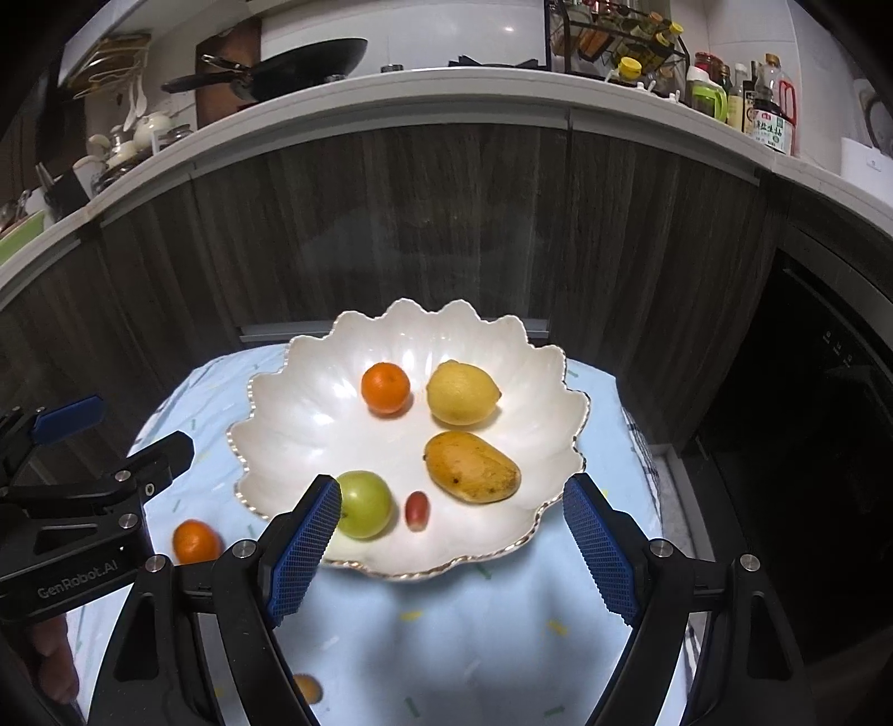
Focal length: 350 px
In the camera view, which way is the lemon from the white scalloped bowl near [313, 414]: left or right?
right
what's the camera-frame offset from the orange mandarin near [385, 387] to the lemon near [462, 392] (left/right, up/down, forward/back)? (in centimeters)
right 6.8 cm, then down 0.4 cm, then back 2.6 cm
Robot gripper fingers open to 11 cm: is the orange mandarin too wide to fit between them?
no
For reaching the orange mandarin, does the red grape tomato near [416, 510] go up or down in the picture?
up
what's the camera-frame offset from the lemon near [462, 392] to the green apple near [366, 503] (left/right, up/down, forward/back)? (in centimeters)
left 6.5 cm, then down 7.2 cm, then back 7.0 cm
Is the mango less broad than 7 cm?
yes
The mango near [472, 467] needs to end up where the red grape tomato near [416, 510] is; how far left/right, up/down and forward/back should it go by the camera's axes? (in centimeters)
left 4.0 cm, then down 3.2 cm, then back 0.4 cm
